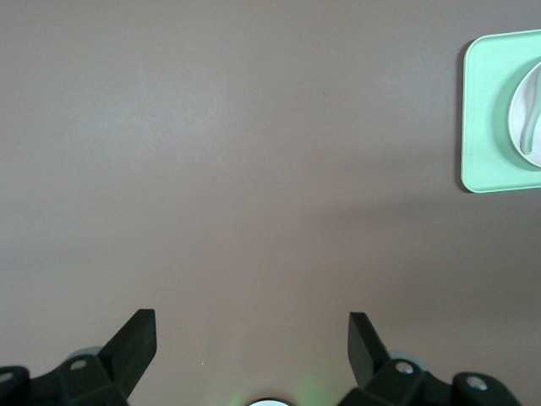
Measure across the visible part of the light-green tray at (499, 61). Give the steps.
True span ≈ 26.8 cm
Edges: (501, 34), (501, 190)
Span in pixels = 190 - 34 = 156 px
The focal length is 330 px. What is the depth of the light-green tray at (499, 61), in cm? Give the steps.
Depth = focal length × true span / span in pixels = 330 × 26.8 / 156 = 56.7 cm
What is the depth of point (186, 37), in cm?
55.8
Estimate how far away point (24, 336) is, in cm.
68.3
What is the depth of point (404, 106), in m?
0.57
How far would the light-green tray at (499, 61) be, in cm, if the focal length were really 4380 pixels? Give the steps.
Depth = focal length × true span / span in pixels = 4380 × 26.8 / 156 = 752.5 cm
